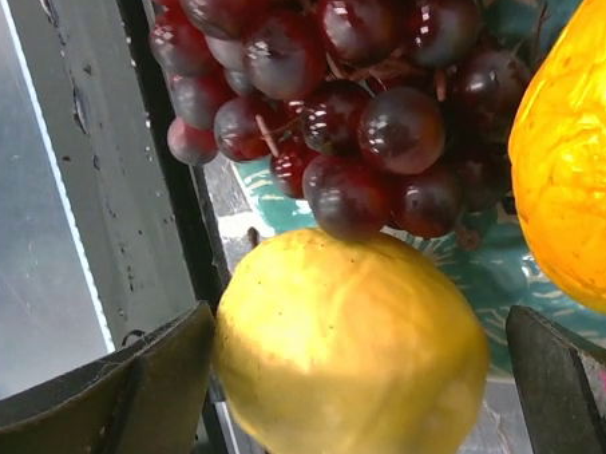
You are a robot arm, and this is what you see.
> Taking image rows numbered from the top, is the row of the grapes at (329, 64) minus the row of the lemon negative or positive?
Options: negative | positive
negative
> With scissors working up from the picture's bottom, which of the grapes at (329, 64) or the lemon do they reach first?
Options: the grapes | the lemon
the lemon
